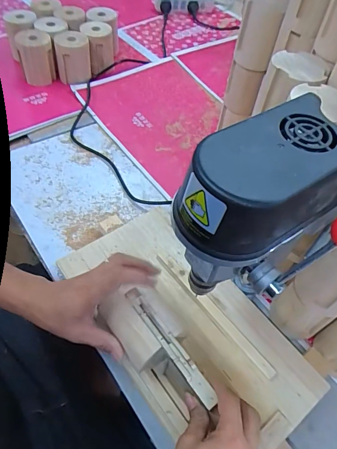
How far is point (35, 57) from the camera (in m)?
0.831
